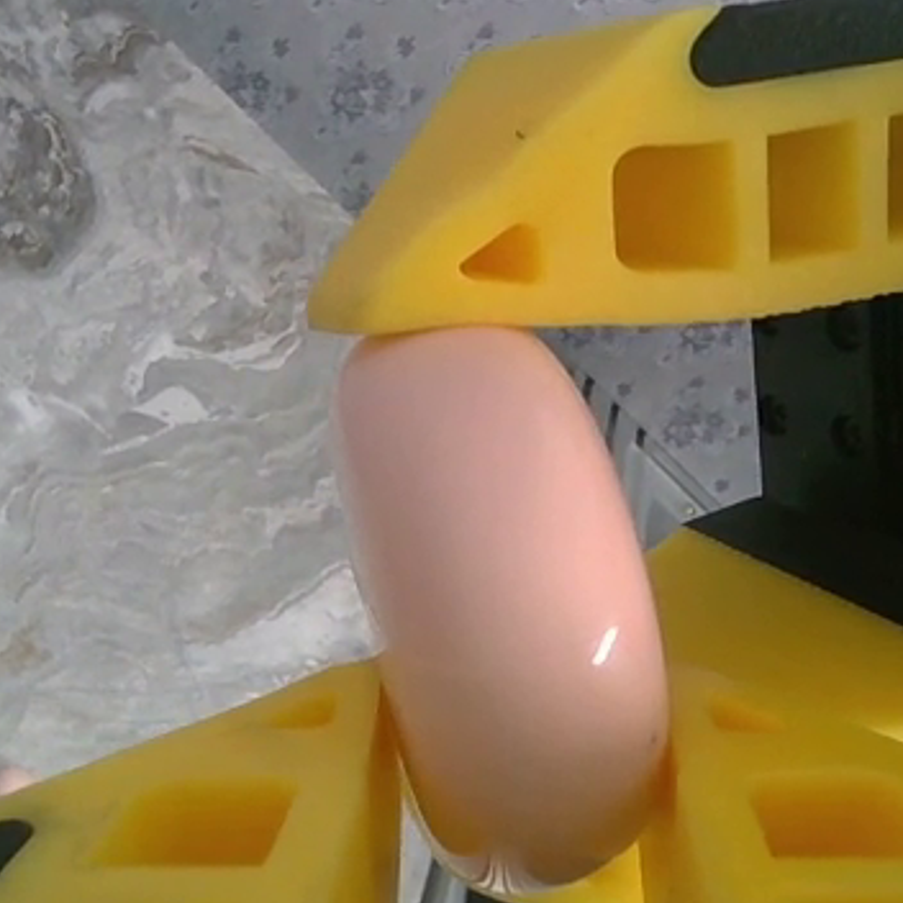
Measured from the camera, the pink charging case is 7 cm away.
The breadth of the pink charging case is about 2 cm.
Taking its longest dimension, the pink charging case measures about 4 cm.
